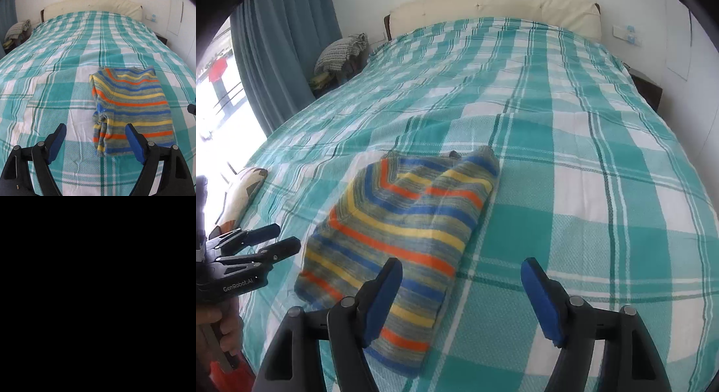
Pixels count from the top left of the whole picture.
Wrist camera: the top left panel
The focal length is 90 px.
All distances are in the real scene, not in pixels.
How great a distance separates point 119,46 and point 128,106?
1.245 ft

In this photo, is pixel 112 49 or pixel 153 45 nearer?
pixel 112 49

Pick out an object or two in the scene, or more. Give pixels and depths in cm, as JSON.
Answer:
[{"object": "striped knit garment", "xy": [132, 105], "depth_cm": 19.9}]

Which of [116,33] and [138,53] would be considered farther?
[116,33]

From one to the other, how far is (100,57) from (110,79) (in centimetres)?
13.7

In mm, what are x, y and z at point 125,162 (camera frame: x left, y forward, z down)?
(-55, 144, 126)

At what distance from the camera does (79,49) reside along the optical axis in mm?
401

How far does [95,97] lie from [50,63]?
10.48 inches

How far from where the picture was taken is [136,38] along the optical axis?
0.63 metres

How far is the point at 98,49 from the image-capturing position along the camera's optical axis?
1.343 ft

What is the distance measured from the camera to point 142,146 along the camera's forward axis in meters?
0.07

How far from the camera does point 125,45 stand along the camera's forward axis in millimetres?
461

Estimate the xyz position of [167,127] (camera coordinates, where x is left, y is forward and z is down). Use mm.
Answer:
(-157, 158, 65)

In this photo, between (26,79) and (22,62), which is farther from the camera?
(22,62)

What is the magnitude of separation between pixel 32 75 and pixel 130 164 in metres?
0.41

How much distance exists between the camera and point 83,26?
81.9cm

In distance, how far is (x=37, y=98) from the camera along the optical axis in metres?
0.23

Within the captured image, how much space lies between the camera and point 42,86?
253mm
